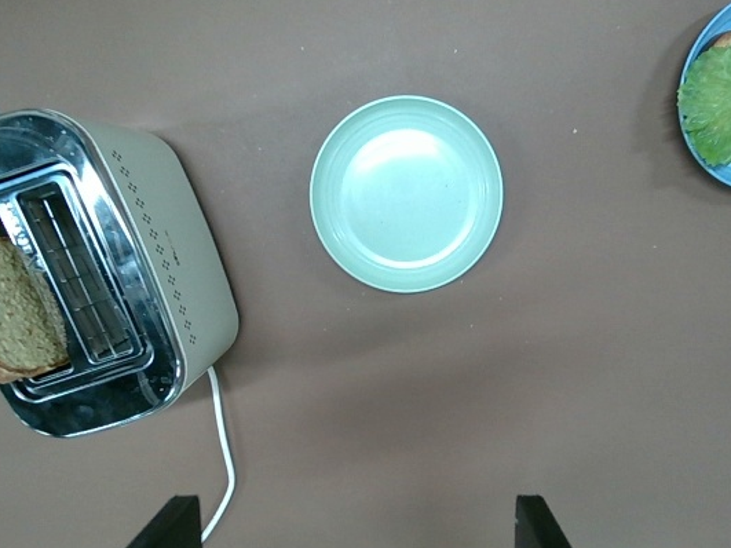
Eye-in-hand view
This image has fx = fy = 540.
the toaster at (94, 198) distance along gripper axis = 0.242 m
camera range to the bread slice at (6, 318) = 0.396 m
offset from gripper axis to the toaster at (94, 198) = Left: 0.214 m; up: 0.120 m
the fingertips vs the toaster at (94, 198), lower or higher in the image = Lower
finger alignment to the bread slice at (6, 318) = Left: 0.280 m; up: 0.031 m
